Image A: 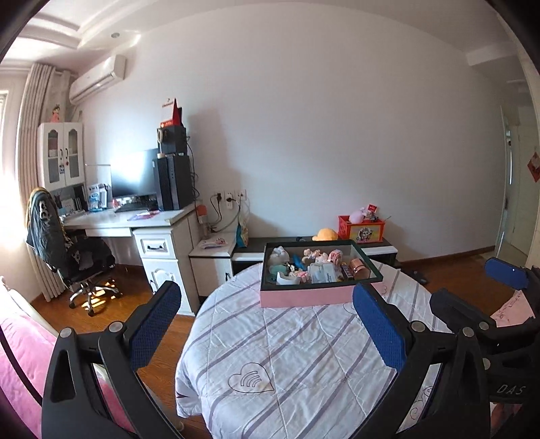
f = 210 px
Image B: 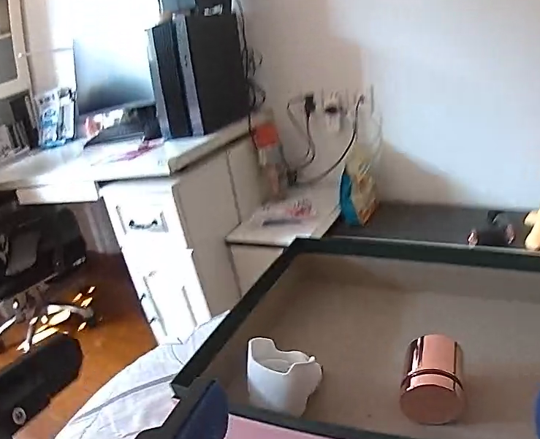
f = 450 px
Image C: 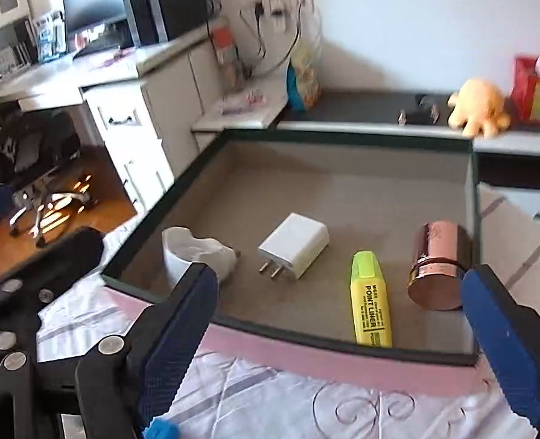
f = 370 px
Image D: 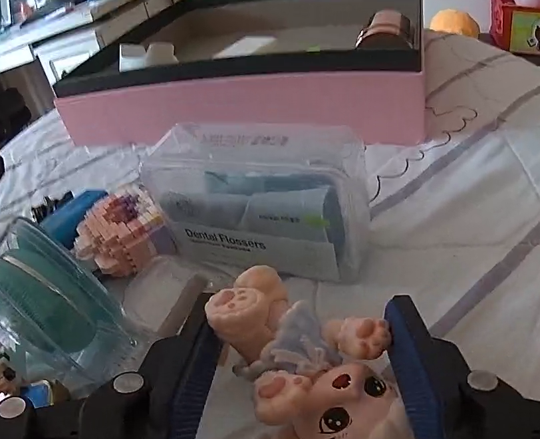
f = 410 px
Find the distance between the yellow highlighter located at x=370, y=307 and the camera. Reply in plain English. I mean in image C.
0.26 metres or so.
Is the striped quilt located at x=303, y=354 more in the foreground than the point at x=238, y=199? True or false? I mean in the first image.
true
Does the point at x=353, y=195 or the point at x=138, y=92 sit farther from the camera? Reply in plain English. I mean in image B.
The point at x=138, y=92 is the farther one.
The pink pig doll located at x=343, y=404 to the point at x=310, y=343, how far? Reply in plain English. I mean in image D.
About 0.02 metres.
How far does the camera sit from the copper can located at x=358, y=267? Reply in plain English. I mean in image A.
About 0.48 metres from the camera.
